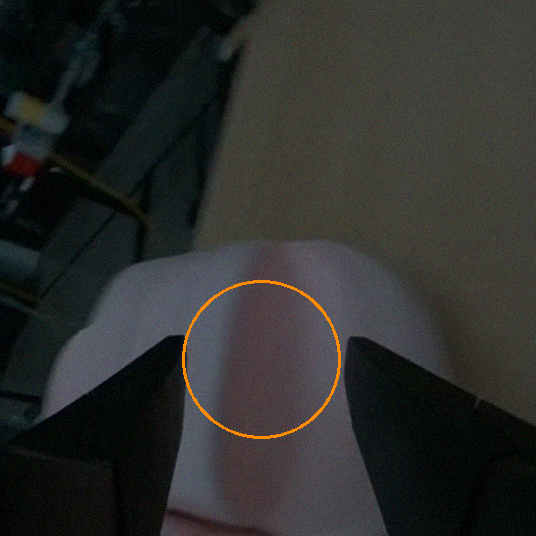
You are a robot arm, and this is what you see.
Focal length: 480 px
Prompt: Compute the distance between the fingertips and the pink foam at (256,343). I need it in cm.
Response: Measured at the fingertips, my distance to the pink foam at (256,343) is 2.4 cm.

